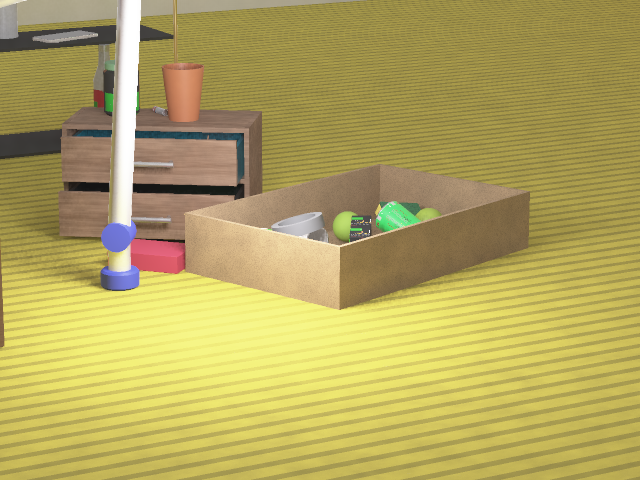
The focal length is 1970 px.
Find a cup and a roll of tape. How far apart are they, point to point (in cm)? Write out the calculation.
Cup: pixel (183, 90), depth ≈ 417.3 cm
Roll of tape: pixel (300, 224), depth ≈ 379.2 cm
Offset in the image plane ≈ 38.1 cm
Depth offset = 417.3 − 379.2 = 38.1 cm
Total distance = √(offset in the image plane² + depth offset²) = √(38.1² + 38.1²) = 53.9 cm
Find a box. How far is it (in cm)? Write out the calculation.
Pixel: (158, 256)
Opposite edges: (131, 254), (184, 258)
Span in pixels = √((184 − 131)² + (258 − 254)²) = 53 px
Physical span ≈ 10.6 cm
Depth = focal length × physical span / span in pixels = 1970 × 10.6 / 53 = 394.0 cm
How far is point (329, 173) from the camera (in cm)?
475.5
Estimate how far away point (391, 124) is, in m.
5.343
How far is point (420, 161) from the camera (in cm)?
488.8
